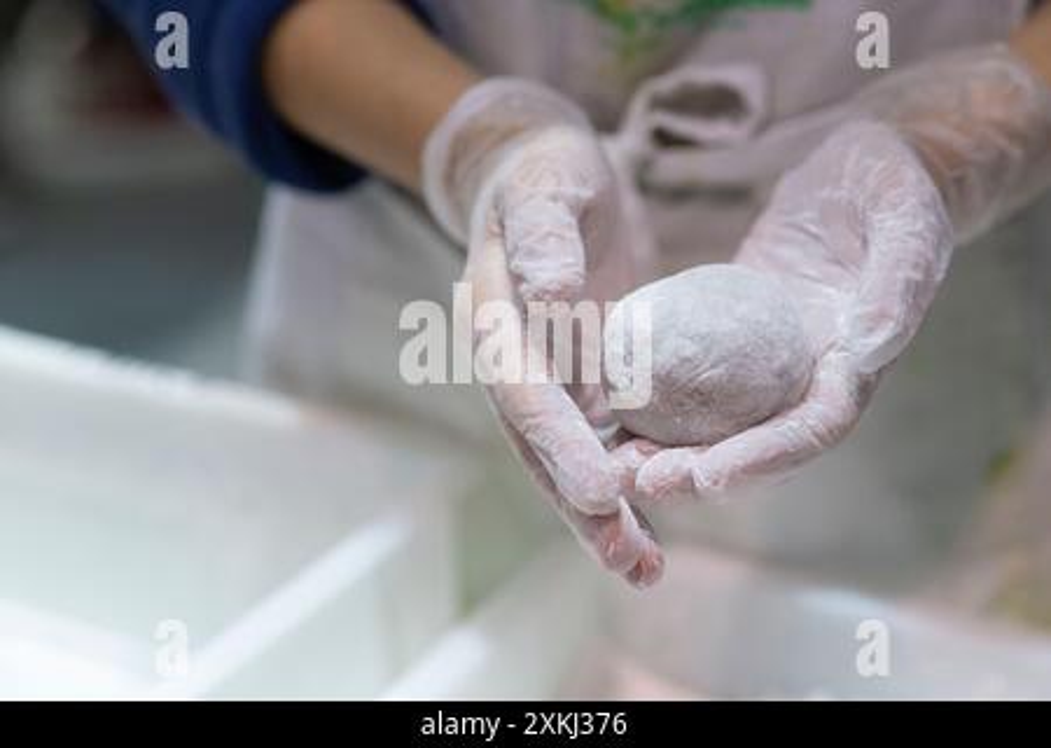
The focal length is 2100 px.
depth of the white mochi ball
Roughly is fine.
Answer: about 0.72 metres
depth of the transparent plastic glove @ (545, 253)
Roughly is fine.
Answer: about 0.74 metres
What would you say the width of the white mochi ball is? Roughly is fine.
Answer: about 0.07 metres
